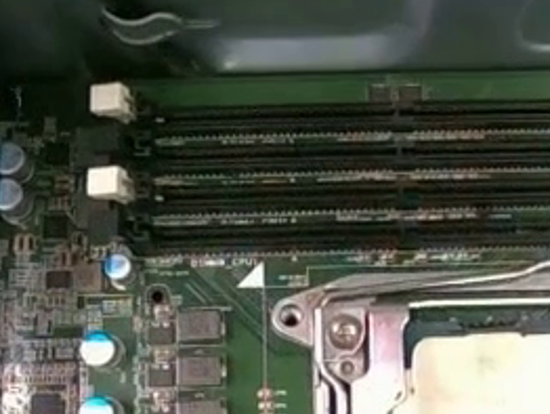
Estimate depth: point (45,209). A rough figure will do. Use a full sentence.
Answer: The distance between the lens and point (45,209) is 21 cm.
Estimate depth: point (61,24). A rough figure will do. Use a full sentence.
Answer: The distance between the lens and point (61,24) is 20 cm.
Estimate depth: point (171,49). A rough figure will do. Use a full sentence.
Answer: The distance between the lens and point (171,49) is 21 cm.
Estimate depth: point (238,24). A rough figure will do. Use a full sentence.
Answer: The distance between the lens and point (238,24) is 21 cm.
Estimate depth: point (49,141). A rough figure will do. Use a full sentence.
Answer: The distance between the lens and point (49,141) is 22 cm.
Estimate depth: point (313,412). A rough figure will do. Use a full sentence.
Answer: The distance between the lens and point (313,412) is 19 cm.
